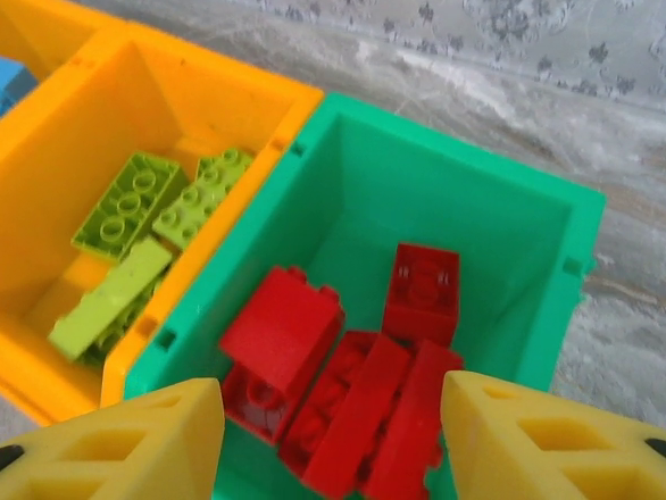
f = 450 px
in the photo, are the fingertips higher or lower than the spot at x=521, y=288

lower

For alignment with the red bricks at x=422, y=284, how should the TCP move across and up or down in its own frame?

right 4.4 cm and down 4.0 cm

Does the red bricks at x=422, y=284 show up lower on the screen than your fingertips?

no

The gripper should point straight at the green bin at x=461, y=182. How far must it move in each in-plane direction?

right 5.6 cm and up 1.0 cm

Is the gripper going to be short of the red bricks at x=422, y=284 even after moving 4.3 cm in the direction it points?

yes

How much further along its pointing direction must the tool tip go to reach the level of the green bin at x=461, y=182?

10.7 cm

